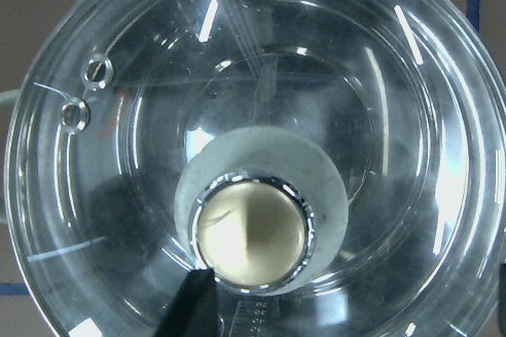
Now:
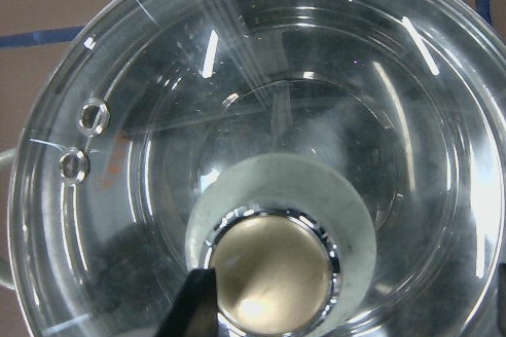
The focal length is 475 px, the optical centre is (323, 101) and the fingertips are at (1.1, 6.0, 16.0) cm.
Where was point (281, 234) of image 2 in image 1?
[265, 200]
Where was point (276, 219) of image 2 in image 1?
[262, 185]
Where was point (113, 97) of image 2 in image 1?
[114, 51]
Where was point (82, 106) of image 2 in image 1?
[87, 59]
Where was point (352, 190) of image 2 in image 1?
[332, 166]
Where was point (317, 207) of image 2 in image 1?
[299, 178]
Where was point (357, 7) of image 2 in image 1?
out of view
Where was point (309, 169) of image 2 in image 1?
[296, 143]
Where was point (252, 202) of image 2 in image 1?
[241, 169]
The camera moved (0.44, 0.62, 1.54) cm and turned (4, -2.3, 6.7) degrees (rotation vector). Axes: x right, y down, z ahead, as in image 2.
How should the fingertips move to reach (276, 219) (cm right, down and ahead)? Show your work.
Match in image 1: (262, 185)
Lens distortion: small
With the camera's turn undone = (262, 185) rotated by (-4, 2.3, -6.7) degrees = (293, 225)
Disparity in x = 293 - 276 = 17 px
Pixels from centre = 293 - 323 = -30 px
Depth = (focal length * move right - pixels from centre * move ahead) / disparity = (475 * 0.44 - (-30) * 1.54) / 17 = (209 - (-46.2)) / 17 = 255.2 / 17 = 15.0 cm
Right of the camera = (x - centre x) * depth / focal length = (276 - 323) * 15.0 / 475 = -1.5 cm
Down from the camera = (y - centre y) * depth / focal length = (219 - 101) * 15.0 / 475 = 3.7 cm
From the fingertips = (right, down, depth) - fingertips = (-1.5, 3.7, 15.0) - (1.1, 6.0, 16.0) = (-2.6, -2.3, -1.0) cm
Between the fingers? no
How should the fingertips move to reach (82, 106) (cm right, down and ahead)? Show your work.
Match in image 1: (87, 59)
Lens distortion: small
With the camera's turn undone = (87, 59) rotated by (-4, 2.3, -6.7) degrees = (109, 119)
Disparity in x = 109 - 82 = 27 px
Pixels from centre = 109 - 323 = -214 px
Depth = (focal length * move right - pixels from centre * move ahead) / disparity = (475 * 0.44 - (-214) * 1.54) / 27 = (209 - (-329.56)) / 27 = 538.56 / 27 = 19.9 cm
Right of the camera = (x - centre x) * depth / focal length = (82 - 323) * 19.9 / 475 = -10.1 cm
Down from the camera = (y - centre y) * depth / focal length = (106 - 101) * 19.9 / 475 = 0.2 cm
From the fingertips = (right, down, depth) - fingertips = (-10.1, 0.2, 19.9) - (1.1, 6.0, 16.0) = (-11.2, -5.8, 3.9) cm
Between the fingers? no
